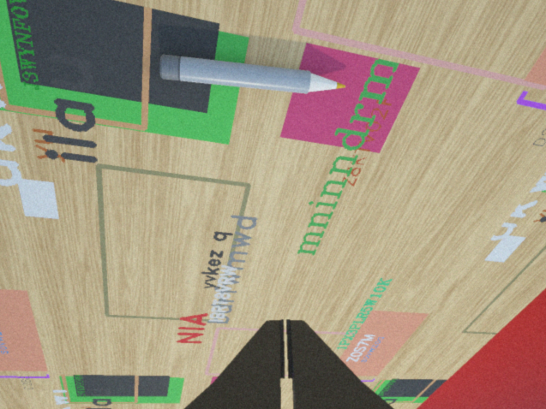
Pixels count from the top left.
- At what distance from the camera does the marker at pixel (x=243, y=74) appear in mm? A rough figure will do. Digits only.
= 200
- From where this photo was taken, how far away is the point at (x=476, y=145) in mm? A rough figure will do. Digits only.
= 260
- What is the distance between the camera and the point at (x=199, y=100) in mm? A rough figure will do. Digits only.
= 219
